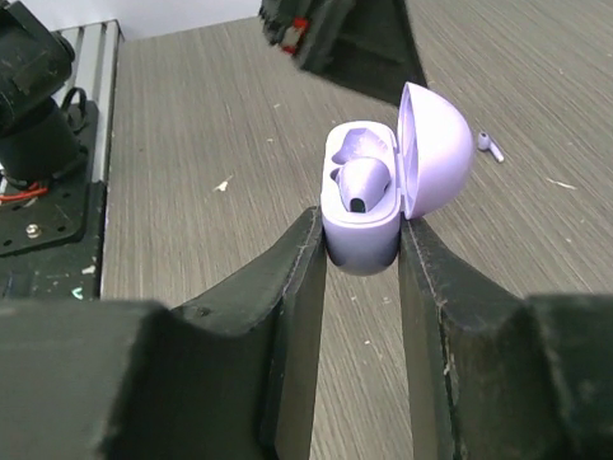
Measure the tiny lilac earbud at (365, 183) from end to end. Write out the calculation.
True span ≈ 1.4 cm
Endpoints: (339, 192), (389, 176)
Span in the image = sqrt((389 - 339)^2 + (192 - 176)^2) = 52 px
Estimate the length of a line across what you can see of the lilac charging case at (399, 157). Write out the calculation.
True span ≈ 4.7 cm
Endpoints: (326, 233), (450, 104)
Span in the image = sqrt((450 - 326)^2 + (233 - 104)^2) = 179 px
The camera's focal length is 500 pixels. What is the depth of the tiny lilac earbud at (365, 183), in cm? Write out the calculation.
Depth = focal length * true span / span in the image = 500 * 1.4 / 52 = 13.5 cm
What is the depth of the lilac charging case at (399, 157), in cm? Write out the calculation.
Depth = focal length * true span / span in the image = 500 * 4.7 / 179 = 13.1 cm
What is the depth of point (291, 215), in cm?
41.2
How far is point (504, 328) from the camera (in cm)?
4.1
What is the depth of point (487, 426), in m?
0.053
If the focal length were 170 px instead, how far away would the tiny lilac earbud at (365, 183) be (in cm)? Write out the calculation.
Depth = focal length * true span / span in the image = 170 * 1.4 / 52 = 4.6 cm
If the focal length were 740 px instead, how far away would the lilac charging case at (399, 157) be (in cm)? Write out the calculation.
Depth = focal length * true span / span in the image = 740 * 4.7 / 179 = 19.4 cm
